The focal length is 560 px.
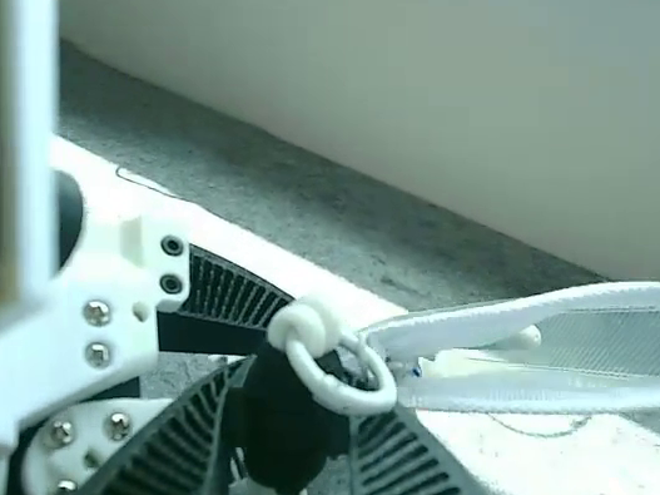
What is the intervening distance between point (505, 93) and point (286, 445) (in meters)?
0.396

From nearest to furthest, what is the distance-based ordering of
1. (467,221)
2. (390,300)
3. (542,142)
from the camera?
(390,300)
(542,142)
(467,221)

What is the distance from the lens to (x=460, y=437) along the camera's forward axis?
31.2cm

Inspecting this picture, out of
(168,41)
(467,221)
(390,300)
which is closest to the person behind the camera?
(390,300)

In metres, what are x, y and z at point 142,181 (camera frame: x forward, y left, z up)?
(0.456, 0.151, 0.053)

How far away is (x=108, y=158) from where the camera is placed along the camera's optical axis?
0.473m

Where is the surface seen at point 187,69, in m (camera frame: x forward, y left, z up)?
(0.577, 0.144, 0.180)

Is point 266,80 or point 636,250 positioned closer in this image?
point 636,250

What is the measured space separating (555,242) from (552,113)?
0.110 meters

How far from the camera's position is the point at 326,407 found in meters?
0.107

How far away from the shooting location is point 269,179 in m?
0.494

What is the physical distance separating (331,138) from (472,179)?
13.7 cm

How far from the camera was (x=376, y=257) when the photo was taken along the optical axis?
432 mm

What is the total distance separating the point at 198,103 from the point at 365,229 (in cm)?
24.7

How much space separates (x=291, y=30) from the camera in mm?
504

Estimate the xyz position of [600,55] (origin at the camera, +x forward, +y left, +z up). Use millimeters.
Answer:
(401, -188, 133)

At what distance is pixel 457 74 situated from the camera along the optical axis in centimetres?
45.4

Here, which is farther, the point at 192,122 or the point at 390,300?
the point at 192,122

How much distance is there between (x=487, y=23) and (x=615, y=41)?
88mm

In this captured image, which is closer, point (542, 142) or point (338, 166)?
point (542, 142)

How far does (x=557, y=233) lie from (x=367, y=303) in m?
0.194

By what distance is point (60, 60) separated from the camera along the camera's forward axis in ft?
1.988

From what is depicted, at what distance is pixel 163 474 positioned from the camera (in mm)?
87
